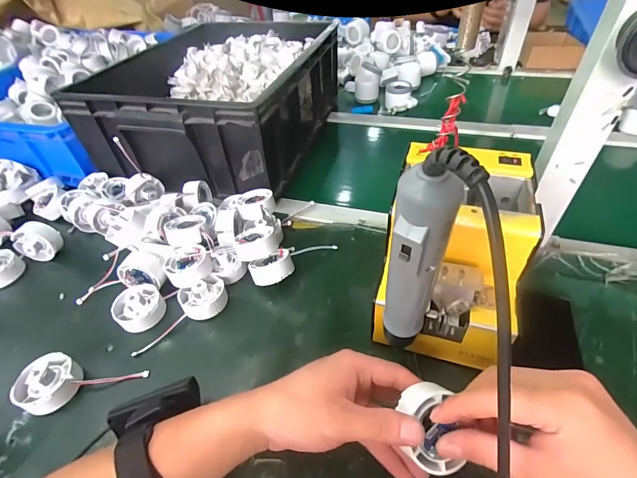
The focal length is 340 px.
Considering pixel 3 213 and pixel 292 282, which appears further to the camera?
pixel 3 213

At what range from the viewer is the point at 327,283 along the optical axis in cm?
43.4

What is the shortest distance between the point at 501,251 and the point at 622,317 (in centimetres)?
36.5

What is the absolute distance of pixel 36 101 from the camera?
719mm

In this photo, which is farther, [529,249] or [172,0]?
[172,0]

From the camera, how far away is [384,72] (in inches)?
35.36

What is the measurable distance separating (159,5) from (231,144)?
1373 mm

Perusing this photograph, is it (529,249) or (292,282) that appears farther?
(292,282)

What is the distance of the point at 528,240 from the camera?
0.938 feet

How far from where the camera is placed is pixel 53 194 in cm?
56.2

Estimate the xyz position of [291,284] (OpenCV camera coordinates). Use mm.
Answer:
(-34, 59, 444)

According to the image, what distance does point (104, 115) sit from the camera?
0.522 meters

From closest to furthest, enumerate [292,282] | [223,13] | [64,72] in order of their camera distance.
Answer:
[292,282]
[64,72]
[223,13]

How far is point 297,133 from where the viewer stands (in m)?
0.613

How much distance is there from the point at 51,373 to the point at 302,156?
0.496m

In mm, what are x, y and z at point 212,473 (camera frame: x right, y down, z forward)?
(-79, 175, 256)

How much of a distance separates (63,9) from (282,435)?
134.9 cm

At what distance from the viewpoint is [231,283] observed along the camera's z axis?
1.472 ft

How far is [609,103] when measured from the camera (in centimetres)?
31.6

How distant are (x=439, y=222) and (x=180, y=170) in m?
0.684

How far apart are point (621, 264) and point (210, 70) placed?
75.1 cm

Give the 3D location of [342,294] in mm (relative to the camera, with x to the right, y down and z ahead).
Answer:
(30, 68, 421)

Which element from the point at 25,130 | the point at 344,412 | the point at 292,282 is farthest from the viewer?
the point at 25,130
